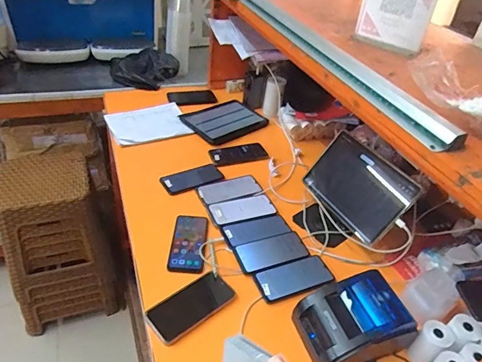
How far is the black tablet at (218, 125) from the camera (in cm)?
127.4
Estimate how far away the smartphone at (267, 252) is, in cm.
85.4
